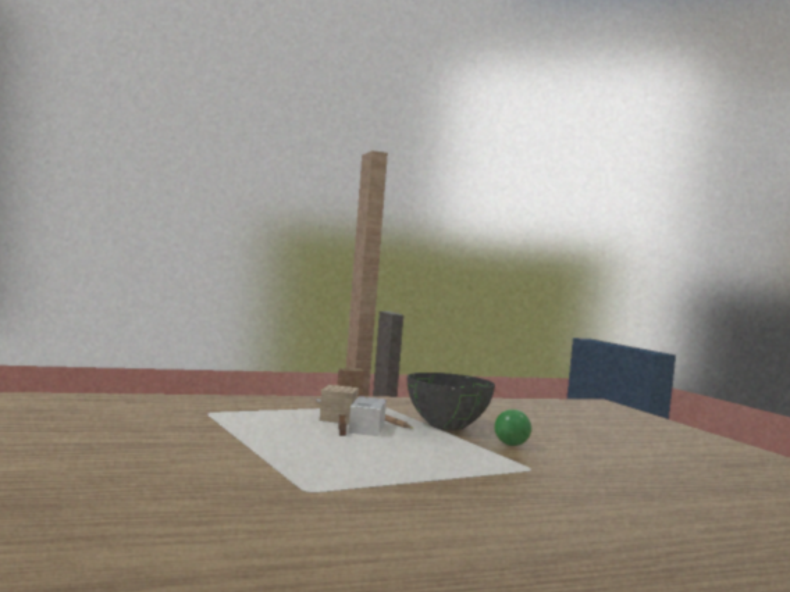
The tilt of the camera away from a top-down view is 88°.
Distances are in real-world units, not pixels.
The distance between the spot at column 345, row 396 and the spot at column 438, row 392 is 12.5 cm.
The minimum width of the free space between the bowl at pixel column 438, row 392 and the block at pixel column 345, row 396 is 6.9 cm.
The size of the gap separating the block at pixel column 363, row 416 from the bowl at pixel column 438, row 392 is 3.5 cm.
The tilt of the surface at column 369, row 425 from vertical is 0°.
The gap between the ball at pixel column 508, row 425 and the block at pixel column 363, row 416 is 14.4 cm.
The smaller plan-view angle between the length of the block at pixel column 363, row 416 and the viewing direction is 6°.
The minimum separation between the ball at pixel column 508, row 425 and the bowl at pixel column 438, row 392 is 3.2 cm.
